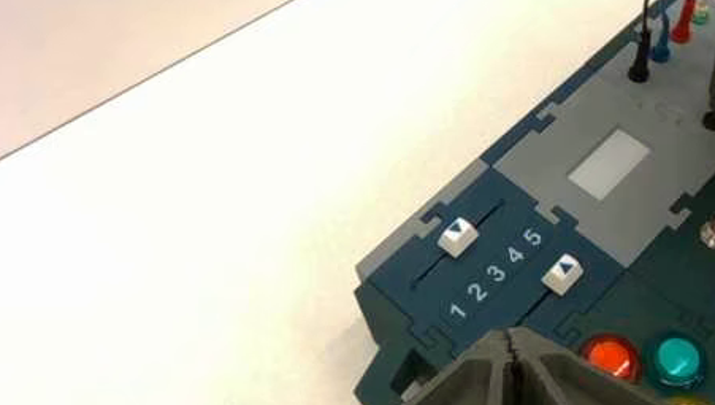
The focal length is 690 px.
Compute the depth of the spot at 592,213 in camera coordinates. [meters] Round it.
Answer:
0.38 meters.
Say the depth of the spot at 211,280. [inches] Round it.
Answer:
18 inches.
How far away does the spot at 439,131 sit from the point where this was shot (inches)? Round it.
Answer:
20 inches.
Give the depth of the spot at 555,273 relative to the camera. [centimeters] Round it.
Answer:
35 centimeters.
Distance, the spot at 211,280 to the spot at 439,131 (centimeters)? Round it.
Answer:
19 centimeters.
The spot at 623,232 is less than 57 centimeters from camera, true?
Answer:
Yes.
